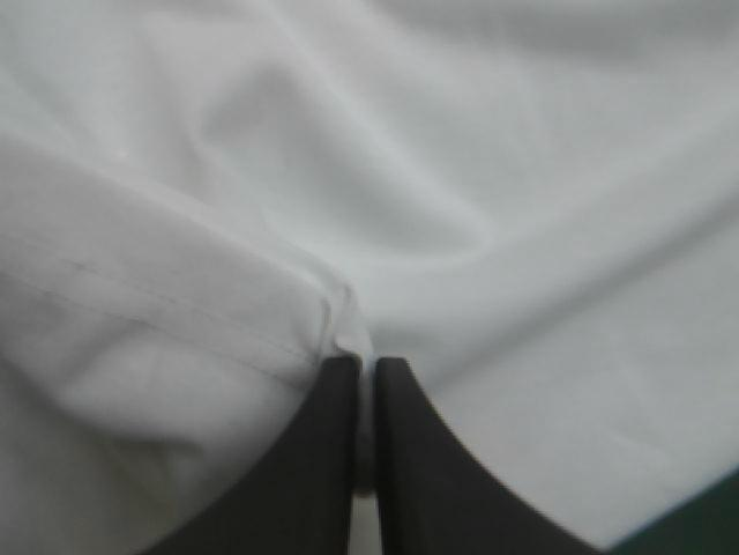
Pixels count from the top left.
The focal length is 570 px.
Compute the depth of point (80, 22) in camera coordinates. Give it in inches. Answer in a sentence.
=> The camera's distance to point (80, 22) comes out to 4.7 inches.
distance from camera to point (492, 96), in inches? Answer in a sentence.
=> Point (492, 96) lies at roughly 5.7 inches from the camera.
Figure out whether point (634, 176) or point (30, 257) is nearer the camera. Answer in a sentence.
=> Looking at point (30, 257) and point (634, 176), what sits nearer the lens is point (30, 257).
